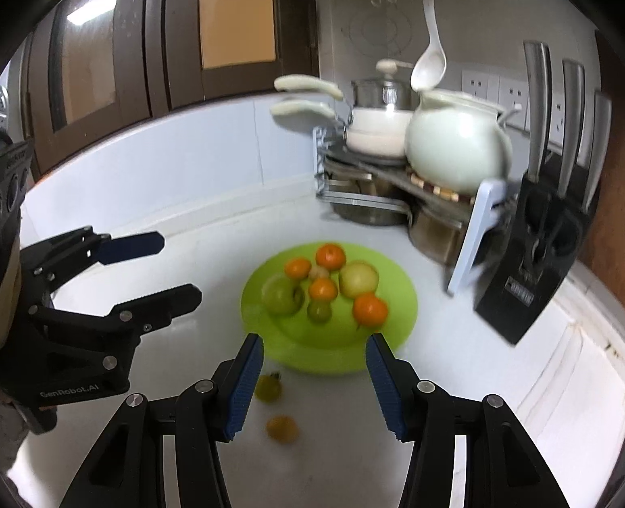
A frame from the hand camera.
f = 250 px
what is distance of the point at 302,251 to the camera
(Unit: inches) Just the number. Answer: 14.9
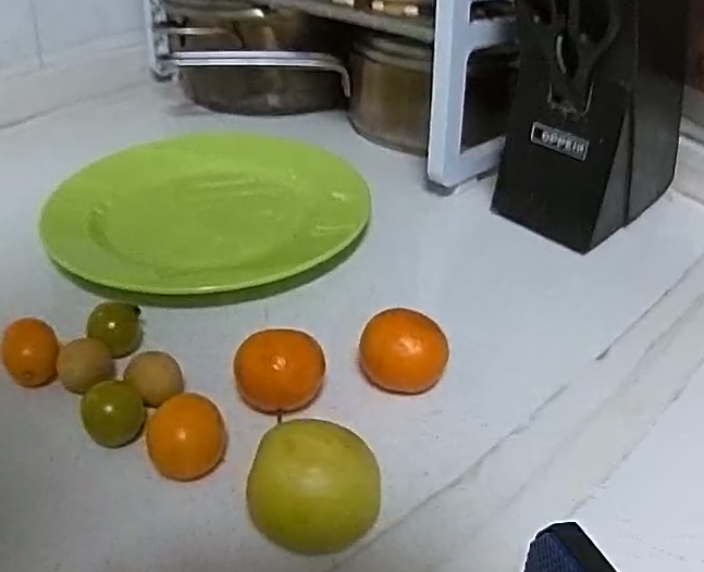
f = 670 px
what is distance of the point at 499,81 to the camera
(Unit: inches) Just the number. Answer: 20.0
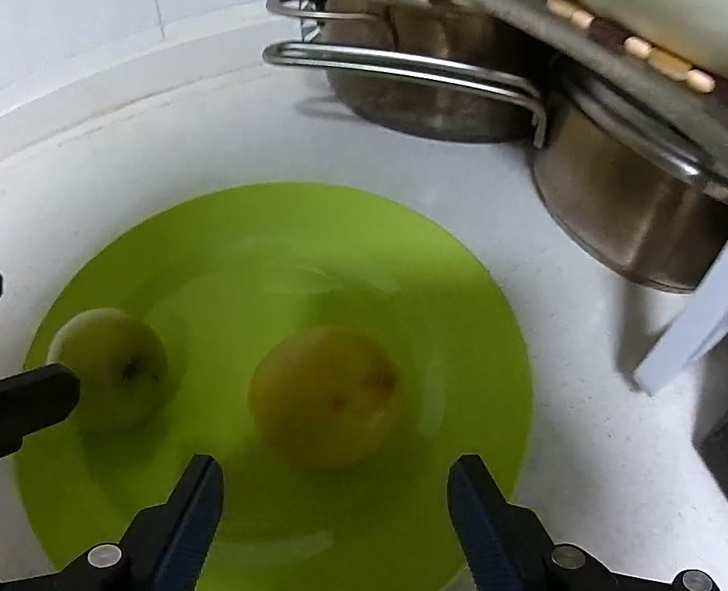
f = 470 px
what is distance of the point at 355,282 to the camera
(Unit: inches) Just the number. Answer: 8.8
